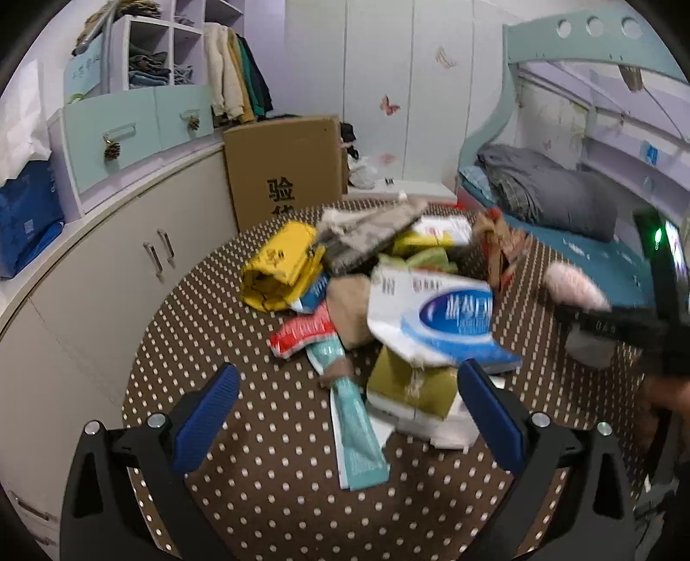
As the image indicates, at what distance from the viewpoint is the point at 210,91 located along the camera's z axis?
772 millimetres

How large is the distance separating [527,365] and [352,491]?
0.168 meters

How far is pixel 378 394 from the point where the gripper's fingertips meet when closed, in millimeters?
34

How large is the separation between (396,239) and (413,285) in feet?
0.273

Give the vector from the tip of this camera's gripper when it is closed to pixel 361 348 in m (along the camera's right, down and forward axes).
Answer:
(0.011, 0.012, 0.070)

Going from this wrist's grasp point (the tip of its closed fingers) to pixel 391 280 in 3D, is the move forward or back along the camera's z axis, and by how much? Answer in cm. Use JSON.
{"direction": "forward", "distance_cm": 3.8}

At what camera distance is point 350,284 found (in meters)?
0.219

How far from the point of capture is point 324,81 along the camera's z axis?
1219 mm

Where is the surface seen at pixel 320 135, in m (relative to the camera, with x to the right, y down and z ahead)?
(-0.096, -0.548, 0.843)

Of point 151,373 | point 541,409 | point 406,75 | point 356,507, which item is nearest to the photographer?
point 356,507

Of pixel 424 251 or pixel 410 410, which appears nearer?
pixel 410 410

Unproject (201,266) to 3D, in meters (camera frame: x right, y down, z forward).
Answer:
(-0.181, -0.026, 0.294)

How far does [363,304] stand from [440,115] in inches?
65.81

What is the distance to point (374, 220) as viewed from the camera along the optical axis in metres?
0.262

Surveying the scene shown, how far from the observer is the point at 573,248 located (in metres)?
0.916

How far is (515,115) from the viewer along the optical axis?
48.76 inches

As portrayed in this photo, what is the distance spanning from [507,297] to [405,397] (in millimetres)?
183

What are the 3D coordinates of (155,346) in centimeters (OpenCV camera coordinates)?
(-17.9, 5.4, 19.5)

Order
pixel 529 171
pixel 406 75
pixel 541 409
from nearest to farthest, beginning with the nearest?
pixel 541 409, pixel 529 171, pixel 406 75

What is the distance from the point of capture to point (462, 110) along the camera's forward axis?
1.289m

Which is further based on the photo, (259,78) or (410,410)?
(259,78)

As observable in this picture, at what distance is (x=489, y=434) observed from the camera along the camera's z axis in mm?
74

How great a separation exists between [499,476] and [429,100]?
1.770 metres

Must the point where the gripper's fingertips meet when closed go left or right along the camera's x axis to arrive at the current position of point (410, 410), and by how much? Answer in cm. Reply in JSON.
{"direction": "right", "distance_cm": 3.6}

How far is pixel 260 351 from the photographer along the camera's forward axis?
0.199 m

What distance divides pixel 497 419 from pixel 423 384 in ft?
0.212

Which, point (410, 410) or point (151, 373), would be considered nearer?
point (410, 410)
